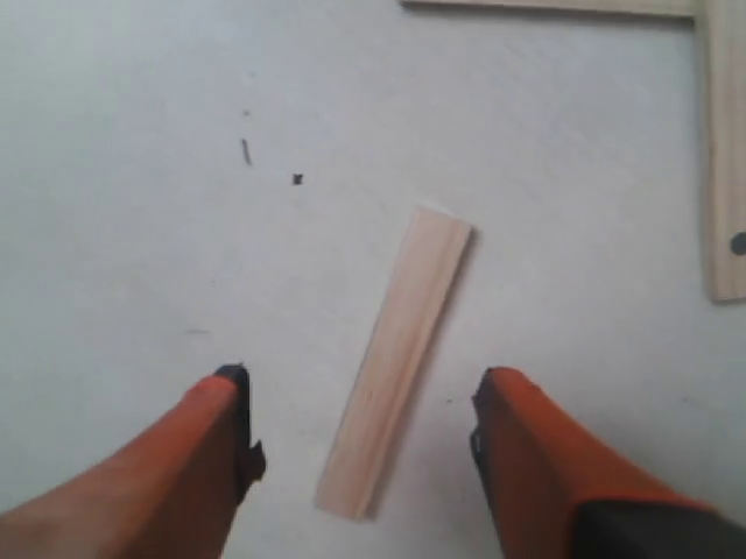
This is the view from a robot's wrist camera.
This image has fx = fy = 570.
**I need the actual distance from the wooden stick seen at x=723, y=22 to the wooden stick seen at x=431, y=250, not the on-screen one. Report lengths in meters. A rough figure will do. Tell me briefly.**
Estimated: 0.10 meters.

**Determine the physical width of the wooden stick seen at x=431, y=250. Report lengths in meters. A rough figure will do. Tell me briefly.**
roughly 0.02 meters

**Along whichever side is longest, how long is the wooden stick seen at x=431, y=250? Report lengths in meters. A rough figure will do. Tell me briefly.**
Somewhere around 0.11 meters.

